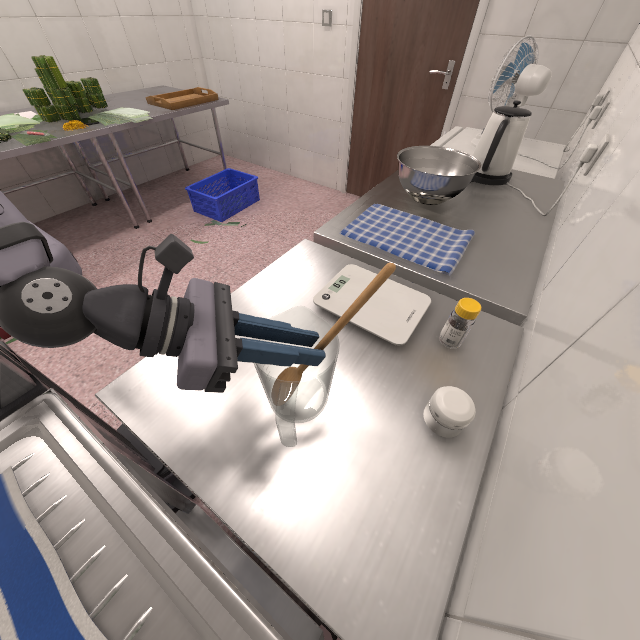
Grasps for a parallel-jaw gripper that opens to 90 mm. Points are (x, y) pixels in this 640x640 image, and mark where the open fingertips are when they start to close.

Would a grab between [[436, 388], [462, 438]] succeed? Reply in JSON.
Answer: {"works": true}

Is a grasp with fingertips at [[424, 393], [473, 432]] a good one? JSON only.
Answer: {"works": true}

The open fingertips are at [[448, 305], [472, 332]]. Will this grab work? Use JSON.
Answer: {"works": true}

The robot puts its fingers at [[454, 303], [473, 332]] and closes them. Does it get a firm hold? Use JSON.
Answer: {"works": true}

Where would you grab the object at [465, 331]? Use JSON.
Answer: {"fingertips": [[445, 310], [480, 326]]}

